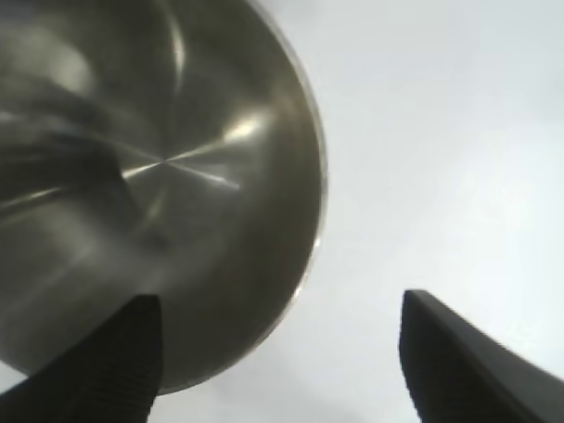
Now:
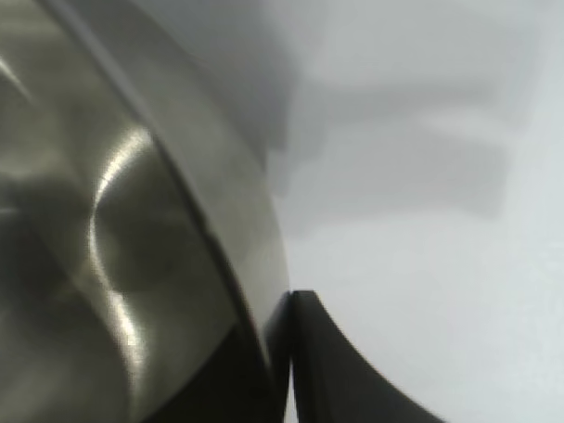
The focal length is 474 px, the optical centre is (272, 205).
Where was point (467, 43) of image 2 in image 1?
[356, 23]
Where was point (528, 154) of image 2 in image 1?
[395, 83]
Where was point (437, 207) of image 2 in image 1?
[350, 121]
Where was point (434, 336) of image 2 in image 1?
[356, 206]
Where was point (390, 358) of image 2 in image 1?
[331, 227]
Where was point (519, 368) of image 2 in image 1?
[407, 219]
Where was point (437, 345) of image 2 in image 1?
[359, 212]
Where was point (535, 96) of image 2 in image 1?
[394, 50]
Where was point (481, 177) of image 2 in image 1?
[372, 100]
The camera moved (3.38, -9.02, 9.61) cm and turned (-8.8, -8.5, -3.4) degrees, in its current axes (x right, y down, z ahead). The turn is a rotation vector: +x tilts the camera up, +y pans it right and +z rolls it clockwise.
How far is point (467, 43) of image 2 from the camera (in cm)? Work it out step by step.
Match in image 1: (356, 23)
Lens distortion: small
Corrected for the turn = (356, 23) rotated by (8.8, 8.5, 3.4) degrees = (455, -68)
Disparity in y = -68 - 43 = -111 px
Pixels from centre = -68 - 205 = -273 px
Depth = (focal length * move down - pixels from centre * move ahead) / disparity = (474 * (-9.02) - (-273) * 9.61) / (-111) = (-4275.48 - (-2623.53)) / (-111) = -1651.95 / (-111) = 14.9 cm
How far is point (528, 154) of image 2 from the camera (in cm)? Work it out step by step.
Match in image 1: (395, 83)
Lens distortion: small
Corrected for the turn = (395, 83) rotated by (8.8, 8.5, 3.4) degrees = (493, 3)
Disparity in y = 3 - 154 = -151 px
Pixels from centre = 3 - 205 = -202 px
Depth = (focal length * move down - pixels from centre * move ahead) / disparity = (474 * (-9.02) - (-202) * 9.61) / (-151) = (-4275.48 - (-1941.22)) / (-151) = -2334.26 / (-151) = 15.5 cm
